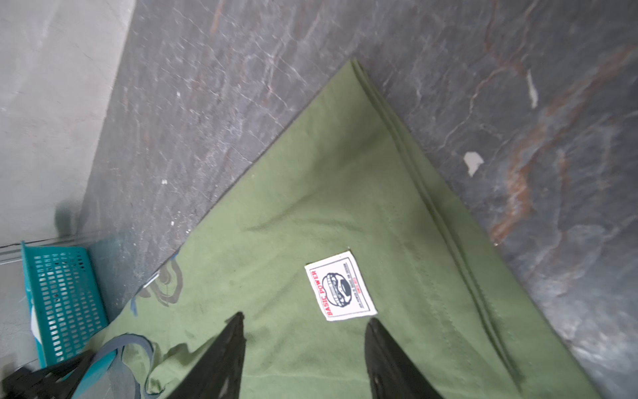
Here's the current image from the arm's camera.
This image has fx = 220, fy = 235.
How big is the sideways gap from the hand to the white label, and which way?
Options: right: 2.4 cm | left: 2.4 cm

right: 2.4 cm

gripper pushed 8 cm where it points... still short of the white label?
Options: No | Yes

No

